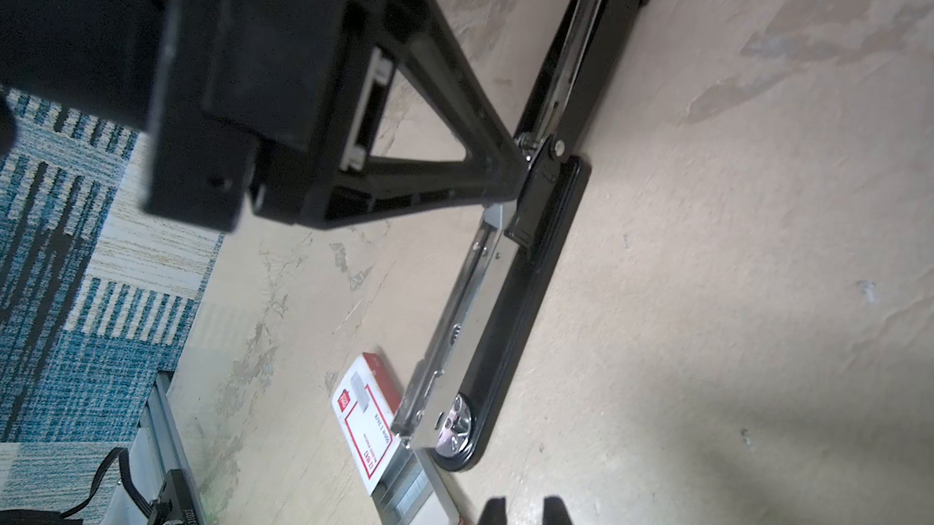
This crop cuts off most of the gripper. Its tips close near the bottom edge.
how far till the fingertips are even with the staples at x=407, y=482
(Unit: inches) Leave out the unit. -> 2.8
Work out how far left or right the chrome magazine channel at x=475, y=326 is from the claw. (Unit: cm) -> 2.0 to the left
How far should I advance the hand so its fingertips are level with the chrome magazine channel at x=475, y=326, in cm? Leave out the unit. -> 8.7
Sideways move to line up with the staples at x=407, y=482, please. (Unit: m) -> 0.057 to the left
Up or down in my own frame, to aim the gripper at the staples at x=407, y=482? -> down
